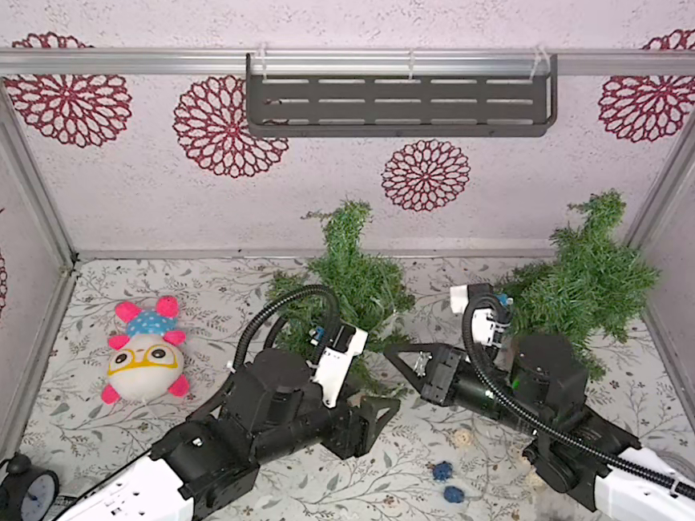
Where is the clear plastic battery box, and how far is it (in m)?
(554, 511), 0.892 m
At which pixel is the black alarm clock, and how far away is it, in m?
(20, 491), 0.838 m
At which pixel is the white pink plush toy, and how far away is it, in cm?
(146, 362), 97.5 cm
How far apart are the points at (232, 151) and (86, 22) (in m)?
0.305
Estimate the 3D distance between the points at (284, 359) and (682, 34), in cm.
84.6
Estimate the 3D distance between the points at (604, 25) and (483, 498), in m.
0.749
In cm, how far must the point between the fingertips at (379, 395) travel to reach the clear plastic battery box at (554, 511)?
37.4
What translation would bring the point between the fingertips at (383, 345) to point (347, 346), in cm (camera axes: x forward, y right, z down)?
-8.7, -4.8, -0.3
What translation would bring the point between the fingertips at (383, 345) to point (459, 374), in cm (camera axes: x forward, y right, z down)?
-6.6, 7.9, 2.9
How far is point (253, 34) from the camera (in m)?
0.930
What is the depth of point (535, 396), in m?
0.600
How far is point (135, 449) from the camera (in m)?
0.965
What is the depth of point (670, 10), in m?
0.904
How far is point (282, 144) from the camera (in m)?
1.092
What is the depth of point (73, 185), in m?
1.139
